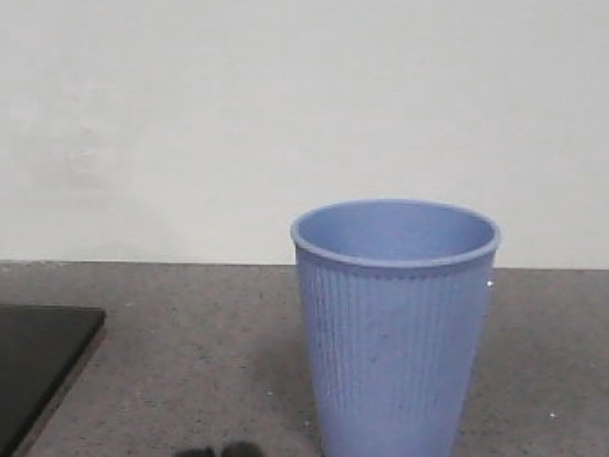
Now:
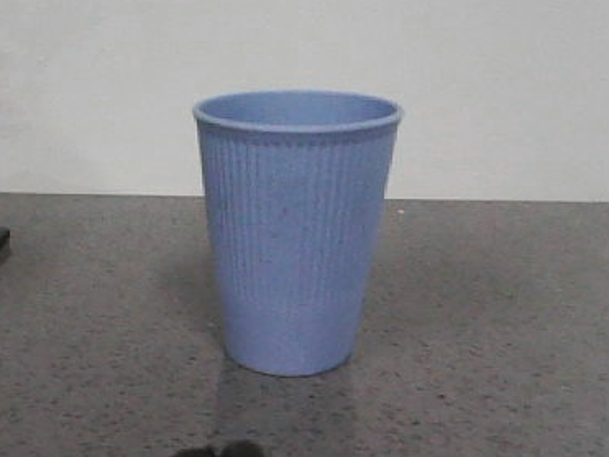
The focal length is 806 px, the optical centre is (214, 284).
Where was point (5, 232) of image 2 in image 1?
[101, 314]
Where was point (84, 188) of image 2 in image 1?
[171, 256]
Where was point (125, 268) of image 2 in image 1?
[218, 353]
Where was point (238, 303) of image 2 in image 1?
[340, 418]
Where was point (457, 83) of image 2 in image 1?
[546, 154]
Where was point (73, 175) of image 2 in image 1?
[160, 244]
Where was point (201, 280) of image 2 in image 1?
[293, 367]
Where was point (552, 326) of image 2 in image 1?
out of view
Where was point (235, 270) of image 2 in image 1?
[338, 389]
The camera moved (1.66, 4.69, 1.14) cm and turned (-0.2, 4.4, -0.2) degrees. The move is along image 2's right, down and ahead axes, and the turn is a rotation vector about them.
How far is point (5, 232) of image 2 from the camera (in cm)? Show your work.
In image 1: (101, 314)
Lens distortion: small
Corrected for the turn = (101, 314) rotated by (0.2, -4.4, 0.2) degrees = (37, 311)
Shift in y = 311 - 232 = 79 px
Pixels from centre = 311 - 284 = 27 px
Depth = (focal length · move down - pixels from centre · move ahead) / shift = (806 · 4.69 - 27 · 1.14) / 79 = (3780.14 - 30.78) / 79 = 3749.36 / 79 = 47.5 cm
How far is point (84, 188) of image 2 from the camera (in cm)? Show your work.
In image 1: (171, 256)
Lens distortion: small
Corrected for the turn = (171, 256) rotated by (0.2, -4.4, 0.2) degrees = (109, 253)
Shift in y = 253 - 188 = 65 px
Pixels from centre = 253 - 284 = -31 px
Depth = (focal length · move down - pixels from centre · move ahead) / shift = (806 · 4.69 - (-31) · 1.14) / 65 = (3780.14 - (-35.34)) / 65 = 3815.48 / 65 = 58.7 cm
